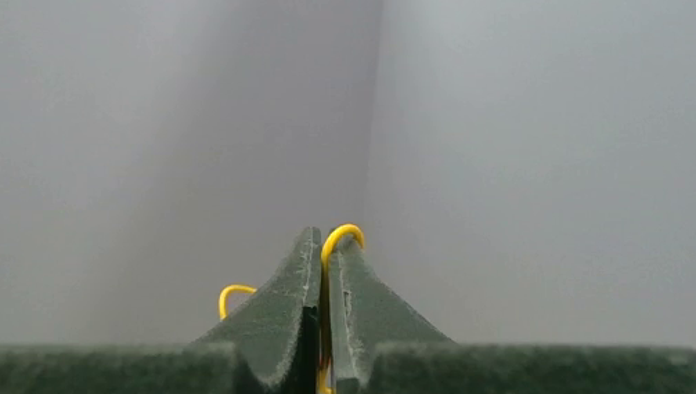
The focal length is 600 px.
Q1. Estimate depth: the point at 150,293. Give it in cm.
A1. It's roughly 84.8 centimetres from the lens.

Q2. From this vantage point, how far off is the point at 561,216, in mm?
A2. Roughly 694 millimetres.

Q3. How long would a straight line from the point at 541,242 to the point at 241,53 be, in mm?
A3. My estimate is 461 millimetres.

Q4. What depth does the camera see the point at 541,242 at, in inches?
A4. Maybe 28.4 inches.

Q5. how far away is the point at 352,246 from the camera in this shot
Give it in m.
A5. Roughly 0.127 metres.

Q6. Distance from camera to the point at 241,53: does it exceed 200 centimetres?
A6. No.

